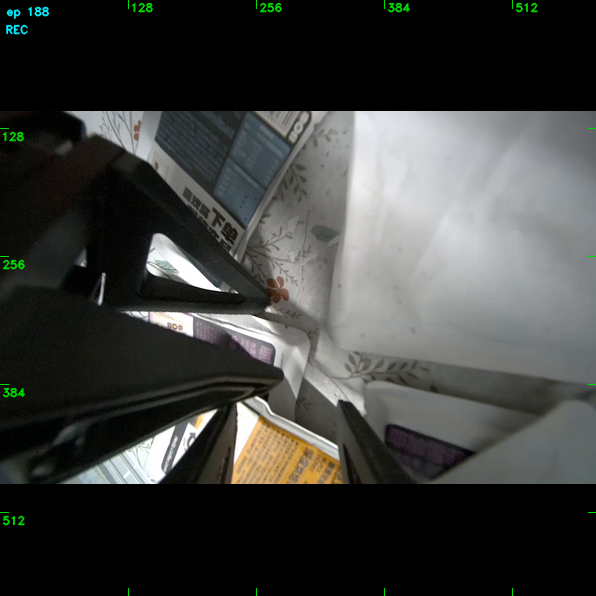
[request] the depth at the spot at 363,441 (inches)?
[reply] 2.8 inches
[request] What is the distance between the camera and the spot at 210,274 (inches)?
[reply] 5.1 inches
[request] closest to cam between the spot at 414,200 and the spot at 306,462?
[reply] the spot at 414,200
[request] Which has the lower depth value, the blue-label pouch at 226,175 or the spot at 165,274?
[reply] the blue-label pouch at 226,175
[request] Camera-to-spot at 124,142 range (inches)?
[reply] 5.7 inches
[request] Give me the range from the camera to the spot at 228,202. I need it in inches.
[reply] 4.6 inches
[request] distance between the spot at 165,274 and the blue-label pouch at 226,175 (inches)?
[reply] 3.1 inches
